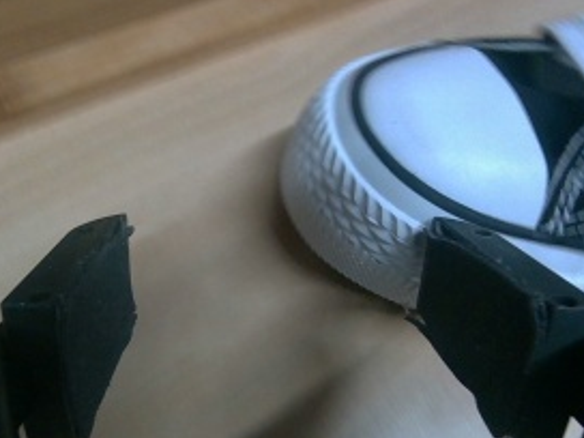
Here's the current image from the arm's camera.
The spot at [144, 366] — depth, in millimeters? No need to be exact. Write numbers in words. One hundred twelve millimetres
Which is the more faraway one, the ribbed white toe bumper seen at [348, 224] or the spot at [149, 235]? The spot at [149, 235]
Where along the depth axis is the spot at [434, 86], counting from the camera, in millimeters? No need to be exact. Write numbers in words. One hundred eighteen millimetres
